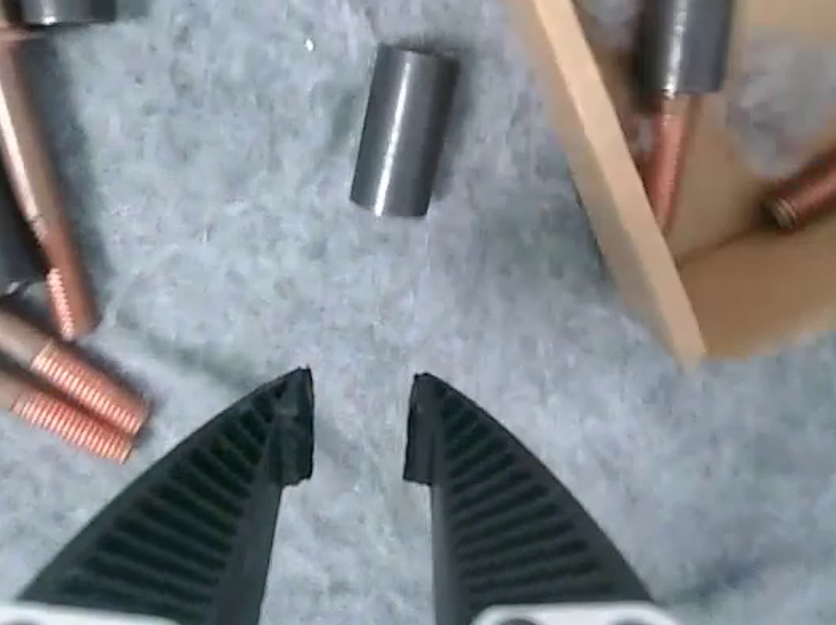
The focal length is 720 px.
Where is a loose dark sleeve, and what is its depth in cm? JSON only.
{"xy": [403, 131], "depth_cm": 15.4}
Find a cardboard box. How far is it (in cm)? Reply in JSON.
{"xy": [586, 137], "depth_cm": 13.0}
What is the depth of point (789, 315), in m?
0.142
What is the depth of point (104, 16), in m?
0.151
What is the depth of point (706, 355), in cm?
14.2
